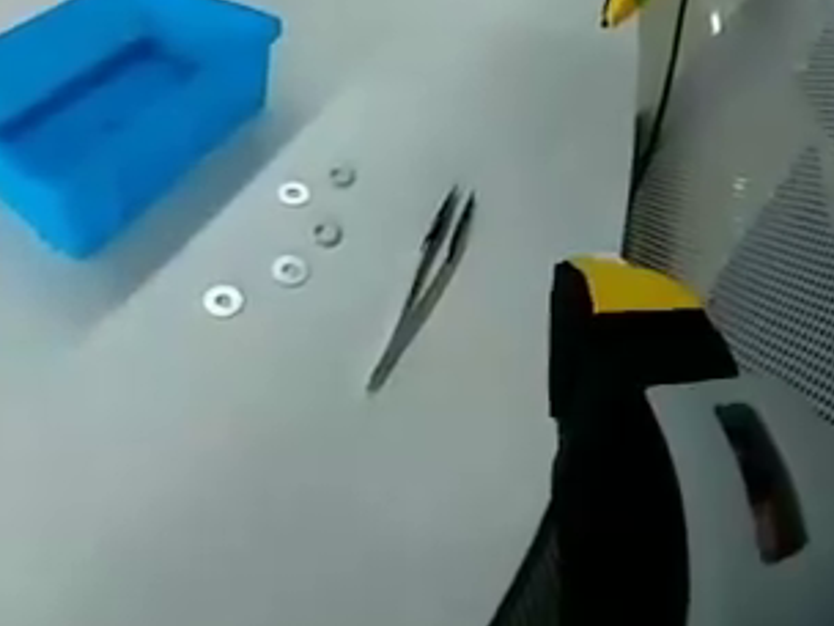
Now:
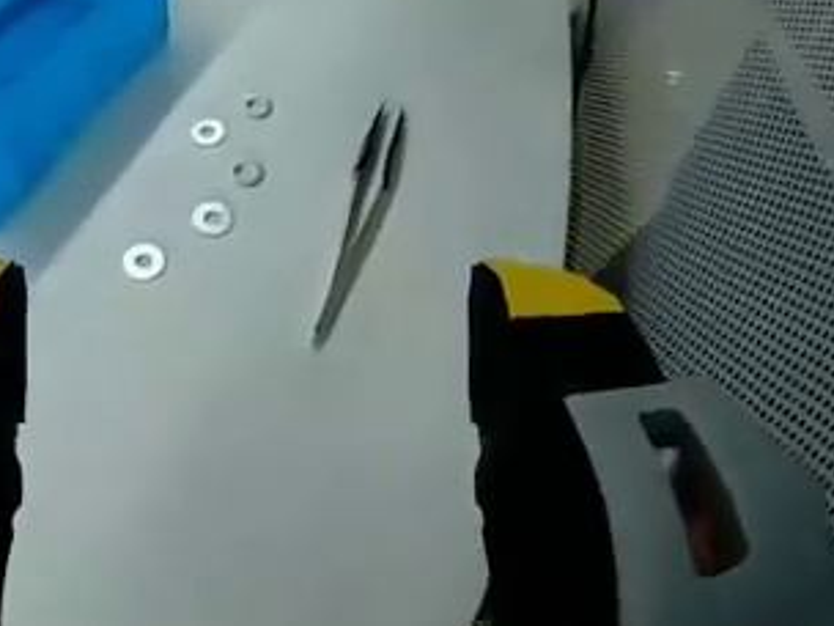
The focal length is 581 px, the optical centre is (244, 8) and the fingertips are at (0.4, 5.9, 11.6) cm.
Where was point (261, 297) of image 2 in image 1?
[327, 344]
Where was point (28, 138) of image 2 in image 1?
[131, 179]
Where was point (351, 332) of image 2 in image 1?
[405, 382]
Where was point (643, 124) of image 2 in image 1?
[692, 221]
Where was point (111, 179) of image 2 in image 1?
[200, 225]
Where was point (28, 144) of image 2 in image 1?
[131, 184]
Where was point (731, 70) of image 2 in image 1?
[778, 174]
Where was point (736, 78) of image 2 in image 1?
[781, 182]
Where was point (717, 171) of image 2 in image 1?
[754, 268]
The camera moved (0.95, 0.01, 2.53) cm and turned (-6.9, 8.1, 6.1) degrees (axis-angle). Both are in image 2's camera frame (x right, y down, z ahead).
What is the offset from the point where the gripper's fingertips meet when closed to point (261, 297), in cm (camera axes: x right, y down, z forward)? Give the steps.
Same point in image 1: (327, 344)
Lens distortion: too large to triangulate
Depth ≈ 18.9 cm
Right of the camera ≈ 0.6 cm
Down from the camera ≈ 10.3 cm
From the fingertips = (right, down, depth) − fingertips = (0.6, 10.3, 18.9) − (0.4, 5.9, 11.6) = (0.2, 4.4, 7.3) cm
Between the fingers? no
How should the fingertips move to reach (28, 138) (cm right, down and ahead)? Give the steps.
Same point in image 1: (131, 179)
Lens distortion: too large to triangulate
Depth ≈ 21.7 cm
Right of the camera ≈ -8.6 cm
Down from the camera ≈ 5.2 cm
From the fingertips = (right, down, depth) − fingertips = (-8.6, 5.2, 21.7) − (0.4, 5.9, 11.6) = (-9.0, -0.7, 10.1) cm
Between the fingers? no
